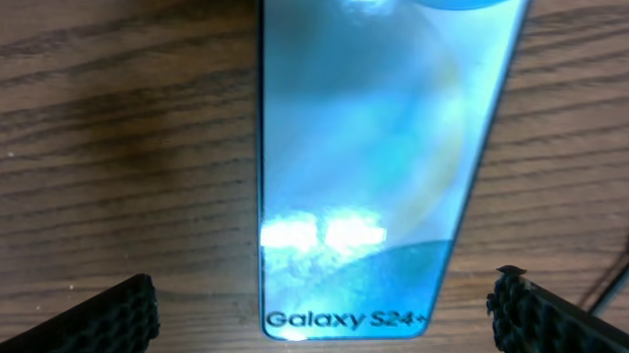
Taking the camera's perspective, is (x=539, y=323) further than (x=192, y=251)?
No

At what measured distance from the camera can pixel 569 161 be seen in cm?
12.3

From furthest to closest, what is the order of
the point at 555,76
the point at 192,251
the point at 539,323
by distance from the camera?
the point at 192,251 > the point at 555,76 > the point at 539,323

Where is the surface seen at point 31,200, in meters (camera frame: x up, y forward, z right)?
(-0.008, 0.115, -0.100)

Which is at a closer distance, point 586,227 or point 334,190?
point 334,190

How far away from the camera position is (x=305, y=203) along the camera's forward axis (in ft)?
0.376

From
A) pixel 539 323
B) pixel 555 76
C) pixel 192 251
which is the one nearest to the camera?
pixel 539 323

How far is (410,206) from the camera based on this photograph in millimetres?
118

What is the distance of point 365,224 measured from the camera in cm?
12.0

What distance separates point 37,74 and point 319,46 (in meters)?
0.084

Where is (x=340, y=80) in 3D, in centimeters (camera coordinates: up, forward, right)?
(2.9, 9.8, 0.8)

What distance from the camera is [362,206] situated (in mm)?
116

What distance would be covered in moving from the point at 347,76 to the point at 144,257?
0.104 metres

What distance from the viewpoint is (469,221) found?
13.3 cm

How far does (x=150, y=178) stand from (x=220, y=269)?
4.7 cm

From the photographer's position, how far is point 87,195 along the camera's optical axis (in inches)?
4.55

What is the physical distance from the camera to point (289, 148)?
10.6 cm

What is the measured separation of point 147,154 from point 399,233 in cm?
9.3

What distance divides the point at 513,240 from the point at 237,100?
0.126 meters

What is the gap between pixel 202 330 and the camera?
0.493ft

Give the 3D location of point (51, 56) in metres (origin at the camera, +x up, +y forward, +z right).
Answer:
(0.035, 0.095, -0.077)

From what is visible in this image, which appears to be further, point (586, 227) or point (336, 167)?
point (586, 227)

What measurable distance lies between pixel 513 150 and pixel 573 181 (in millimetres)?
32
